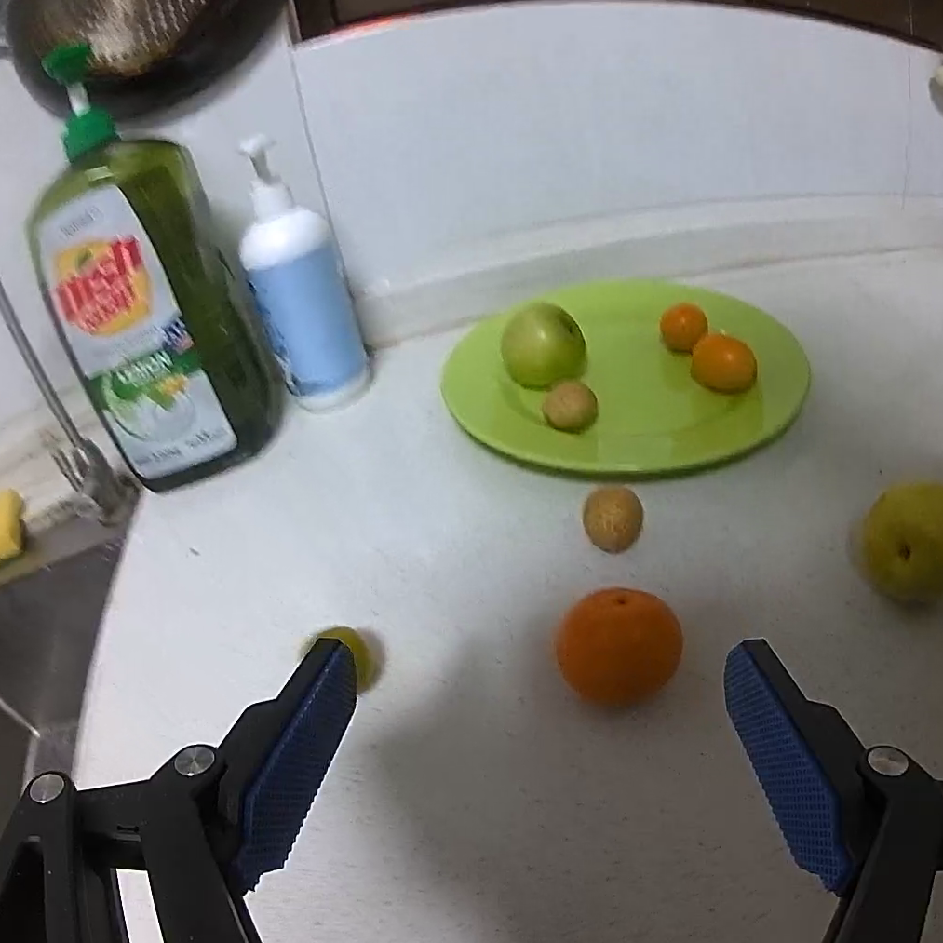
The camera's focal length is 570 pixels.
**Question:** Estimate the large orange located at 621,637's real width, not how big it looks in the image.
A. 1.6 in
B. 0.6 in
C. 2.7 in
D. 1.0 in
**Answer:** A

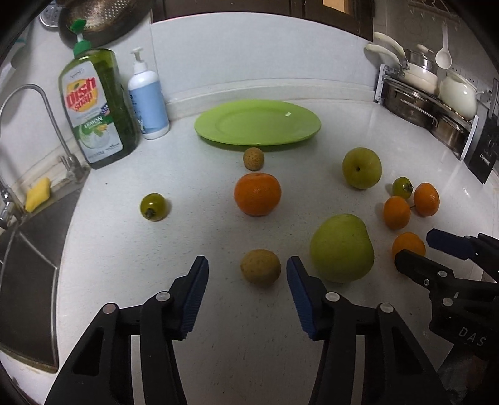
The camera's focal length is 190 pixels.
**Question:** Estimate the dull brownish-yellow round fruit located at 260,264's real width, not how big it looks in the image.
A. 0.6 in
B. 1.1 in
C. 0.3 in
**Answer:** B

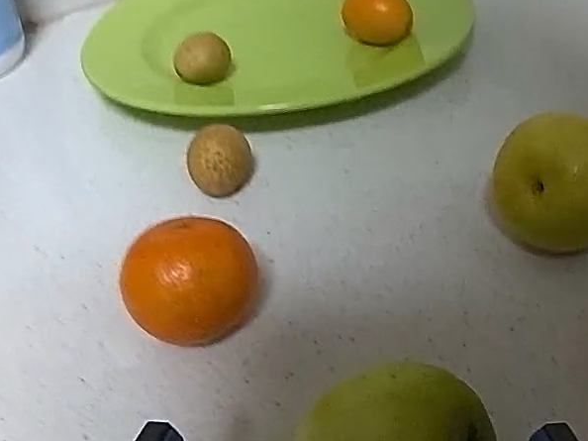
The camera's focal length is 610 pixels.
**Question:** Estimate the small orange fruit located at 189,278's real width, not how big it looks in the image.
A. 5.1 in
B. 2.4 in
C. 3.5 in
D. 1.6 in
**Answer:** D

